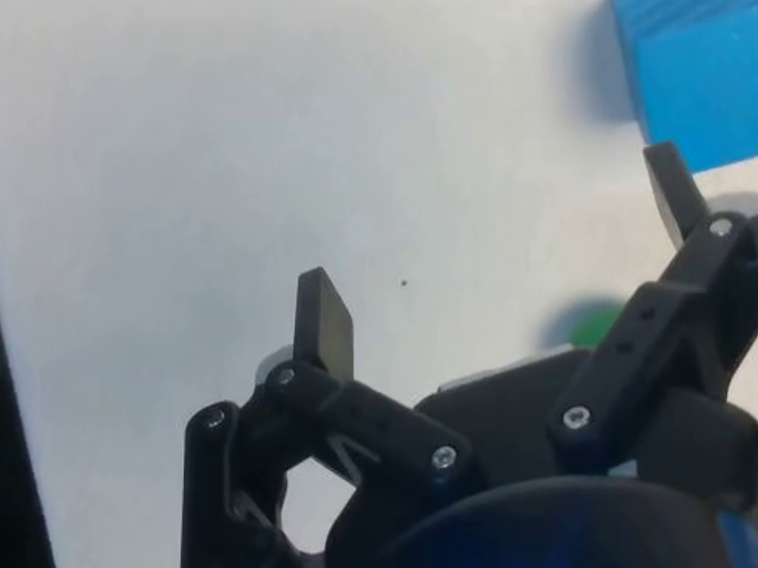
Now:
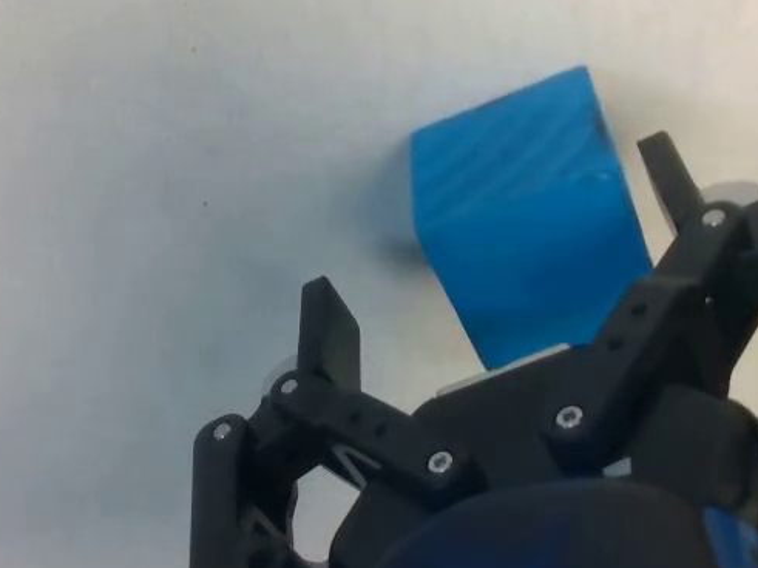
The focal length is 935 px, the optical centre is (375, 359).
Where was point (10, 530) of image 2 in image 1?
[169, 361]
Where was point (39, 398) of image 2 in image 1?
[225, 232]
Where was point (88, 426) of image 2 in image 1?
[259, 262]
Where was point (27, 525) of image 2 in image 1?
[185, 358]
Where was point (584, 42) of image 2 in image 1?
out of view
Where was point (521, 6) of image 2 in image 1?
out of view
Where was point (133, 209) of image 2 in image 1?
[341, 58]
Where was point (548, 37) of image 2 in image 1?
out of view
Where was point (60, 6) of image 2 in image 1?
out of view
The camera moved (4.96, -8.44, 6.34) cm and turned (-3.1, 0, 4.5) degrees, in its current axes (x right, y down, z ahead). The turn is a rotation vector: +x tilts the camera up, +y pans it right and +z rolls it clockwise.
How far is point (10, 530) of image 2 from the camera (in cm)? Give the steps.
Match in image 1: (169, 361)
Lens distortion: small
Without the rotation = (169, 361) rotated by (3.1, 0, -4.5) degrees = (168, 327)
Shift in y = 327 − 530 = -203 px
Pixels from centre = 327 − 359 = -32 px
Depth = (focal length × move down − pixels from centre × move ahead) ÷ shift = (935 × (-8.44) − (-32) × 6.34) ÷ (-203) = (-7891.4 − (-202.88)) ÷ (-203) = -7688.52 ÷ (-203) = 37.9 cm
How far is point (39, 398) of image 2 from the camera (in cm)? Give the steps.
Match in image 1: (225, 232)
Lens distortion: small
Without the rotation = (225, 232) rotated by (3.1, 0, -4.5) degrees = (212, 192)
Shift in y = 192 − 398 = -206 px
Pixels from centre = 192 − 359 = -167 px
Depth = (focal length × move down − pixels from centre × move ahead) ÷ shift = (935 × (-8.44) − (-167) × 6.34) ÷ (-206) = (-7891.4 − (-1058.78)) ÷ (-206) = -6832.62 ÷ (-206) = 33.2 cm
